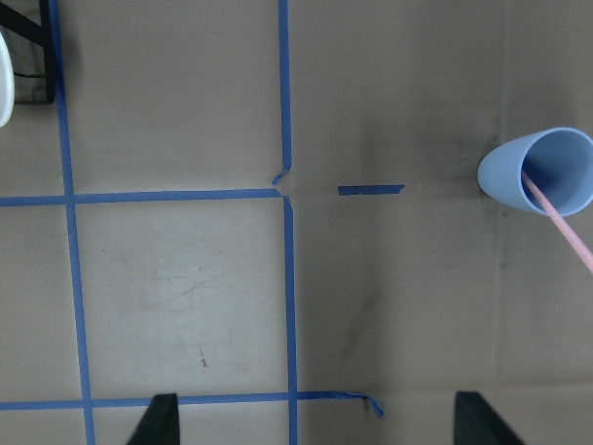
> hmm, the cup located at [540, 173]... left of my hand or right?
Right.
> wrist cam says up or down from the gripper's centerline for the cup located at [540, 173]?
Up.
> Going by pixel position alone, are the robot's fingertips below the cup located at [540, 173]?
Yes.
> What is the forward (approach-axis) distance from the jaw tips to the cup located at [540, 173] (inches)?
12.7 inches.
